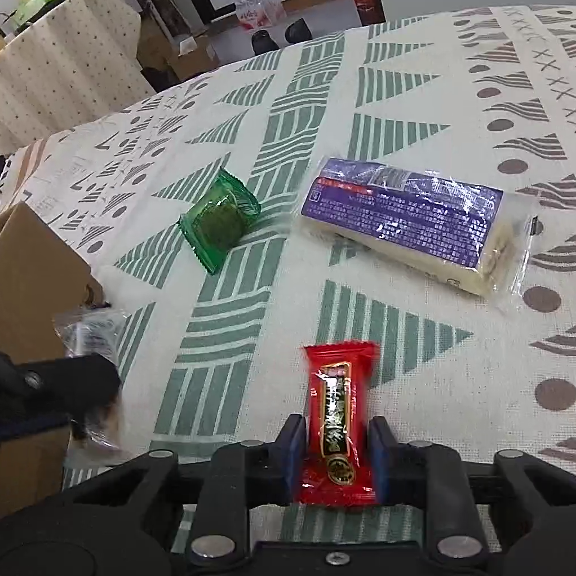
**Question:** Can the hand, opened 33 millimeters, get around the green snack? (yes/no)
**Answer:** no

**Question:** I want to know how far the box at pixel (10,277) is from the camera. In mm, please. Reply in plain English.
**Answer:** Roughly 184 millimeters from the viewpoint.

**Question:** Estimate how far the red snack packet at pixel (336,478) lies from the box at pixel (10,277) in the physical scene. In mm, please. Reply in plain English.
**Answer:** Roughly 208 millimeters in a straight line.

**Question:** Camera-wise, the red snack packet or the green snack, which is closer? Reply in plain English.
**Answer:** Going with the red snack packet.

